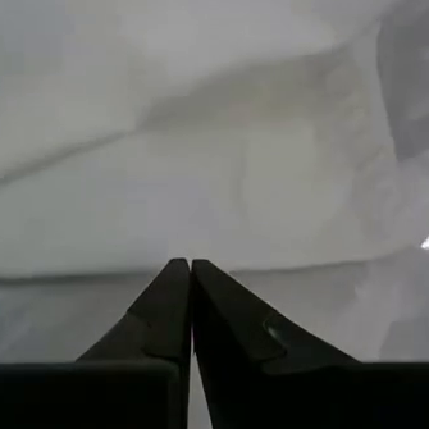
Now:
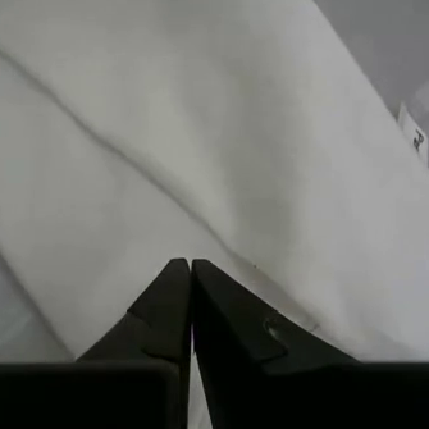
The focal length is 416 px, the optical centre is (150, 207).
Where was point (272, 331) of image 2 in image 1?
on the gripper
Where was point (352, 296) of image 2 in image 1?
[369, 221]
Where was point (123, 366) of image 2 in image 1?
on the gripper
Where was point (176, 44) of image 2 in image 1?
out of view
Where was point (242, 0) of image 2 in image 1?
out of view
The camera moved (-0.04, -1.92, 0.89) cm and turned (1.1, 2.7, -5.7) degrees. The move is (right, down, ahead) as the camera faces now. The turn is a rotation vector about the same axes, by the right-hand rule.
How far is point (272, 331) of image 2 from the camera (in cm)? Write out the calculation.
Same point in image 1: it moves with the camera, so can't triangulate
Depth by eye ≈ 6.7 cm
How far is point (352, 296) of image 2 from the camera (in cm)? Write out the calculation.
Same point in image 1: (369, 221)
Lens distortion: small
Corrected for the turn = (369, 221) rotated by (-1.1, -2.7, 5.7) degrees = (342, 249)
Disparity in y = 249 − 296 = -47 px
Pixels from centre = 249 − 207 = 42 px
Depth = (focal length × move down − pixels from centre × move ahead) ÷ disparity = (416 × (-1.92) − 42 × 0.89) ÷ (-47) = (-798.72 − 37.38) ÷ (-47) = -836.1 ÷ (-47) = 17.8 cm
